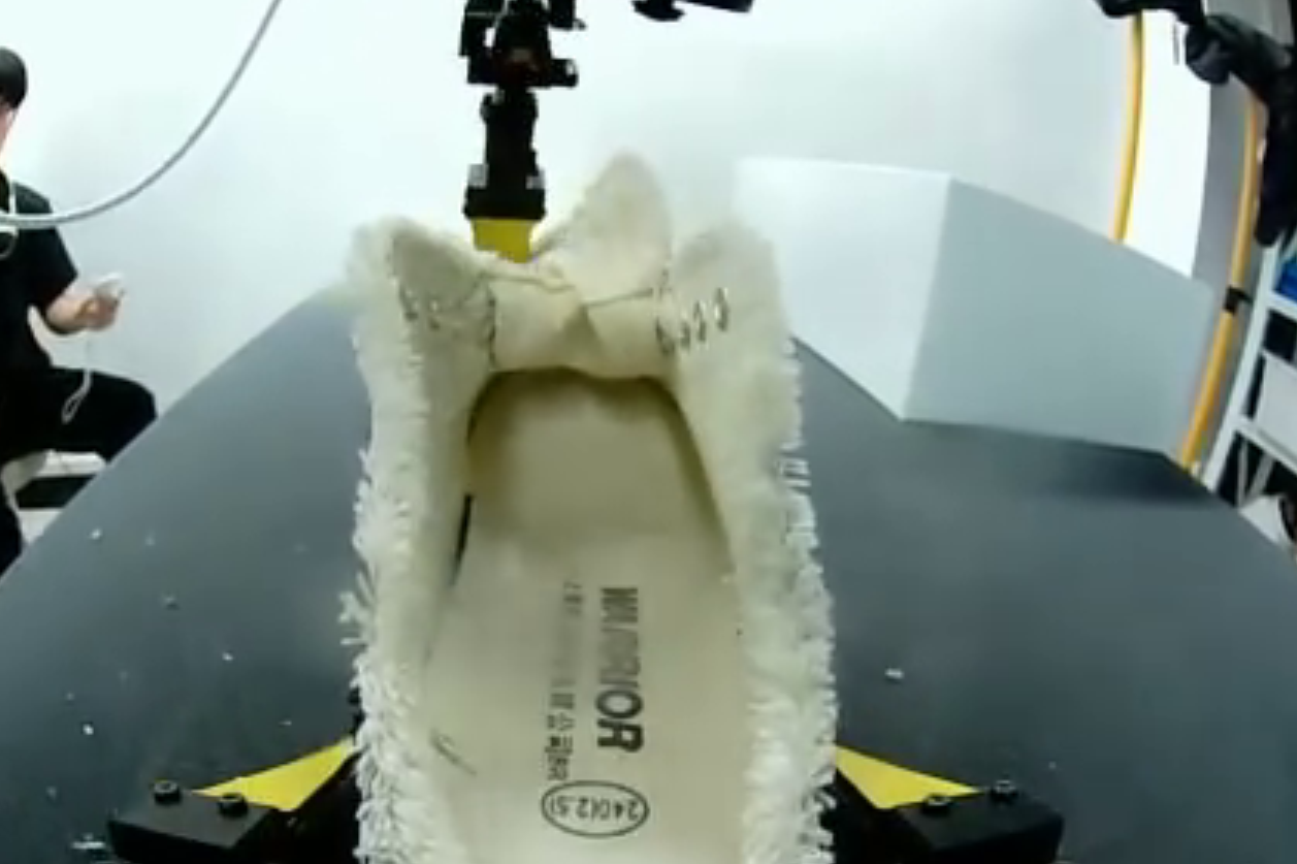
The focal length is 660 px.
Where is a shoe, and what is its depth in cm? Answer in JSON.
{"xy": [592, 605], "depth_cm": 14.3}
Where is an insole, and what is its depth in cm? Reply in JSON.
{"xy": [583, 689], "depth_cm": 12.7}
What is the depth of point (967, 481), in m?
0.277
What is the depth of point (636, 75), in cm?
118.2
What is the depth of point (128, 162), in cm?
114.9
